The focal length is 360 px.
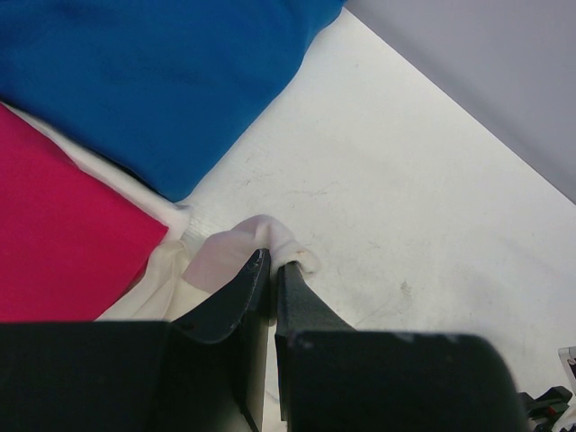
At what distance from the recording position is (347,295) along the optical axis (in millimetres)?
376

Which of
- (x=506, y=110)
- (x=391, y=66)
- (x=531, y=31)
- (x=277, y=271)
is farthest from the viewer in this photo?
(x=506, y=110)

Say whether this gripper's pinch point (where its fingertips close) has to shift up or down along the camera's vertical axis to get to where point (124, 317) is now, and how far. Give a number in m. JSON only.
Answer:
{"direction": "down", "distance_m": 0.058}

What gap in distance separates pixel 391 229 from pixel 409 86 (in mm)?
184

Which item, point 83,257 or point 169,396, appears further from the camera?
point 83,257

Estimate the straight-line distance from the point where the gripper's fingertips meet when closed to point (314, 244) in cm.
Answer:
22.1

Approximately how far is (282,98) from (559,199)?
0.46 meters

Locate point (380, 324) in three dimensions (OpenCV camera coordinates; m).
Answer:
(0.103, 0.115, 0.388)

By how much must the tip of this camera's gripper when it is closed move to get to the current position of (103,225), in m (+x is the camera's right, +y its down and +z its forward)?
(-0.119, -0.013, 0.091)

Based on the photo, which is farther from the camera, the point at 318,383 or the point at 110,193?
the point at 110,193

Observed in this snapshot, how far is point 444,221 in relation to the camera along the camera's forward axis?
440mm

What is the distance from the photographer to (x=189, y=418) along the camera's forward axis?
40 mm

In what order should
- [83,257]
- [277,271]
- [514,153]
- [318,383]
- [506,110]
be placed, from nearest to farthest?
[318,383] → [277,271] → [83,257] → [506,110] → [514,153]

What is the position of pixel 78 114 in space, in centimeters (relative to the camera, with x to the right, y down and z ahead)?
(-14.1, -7.2, 23.9)

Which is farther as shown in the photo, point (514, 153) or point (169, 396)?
point (514, 153)

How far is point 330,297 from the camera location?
0.37 metres

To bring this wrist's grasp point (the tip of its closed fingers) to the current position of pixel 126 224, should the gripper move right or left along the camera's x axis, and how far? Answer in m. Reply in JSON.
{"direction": "left", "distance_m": 0.106}

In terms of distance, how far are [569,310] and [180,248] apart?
1.851 ft

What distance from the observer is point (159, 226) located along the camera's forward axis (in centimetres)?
25.8

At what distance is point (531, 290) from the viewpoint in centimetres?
49.1

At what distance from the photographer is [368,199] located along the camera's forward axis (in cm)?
39.8

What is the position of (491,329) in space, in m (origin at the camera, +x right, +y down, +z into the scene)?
(0.266, 0.142, 0.453)

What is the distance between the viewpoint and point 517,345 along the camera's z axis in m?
0.47

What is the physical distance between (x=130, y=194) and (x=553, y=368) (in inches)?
23.15

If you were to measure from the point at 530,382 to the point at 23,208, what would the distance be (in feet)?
1.97

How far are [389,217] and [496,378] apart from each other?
0.39 metres

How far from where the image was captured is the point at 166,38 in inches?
9.97
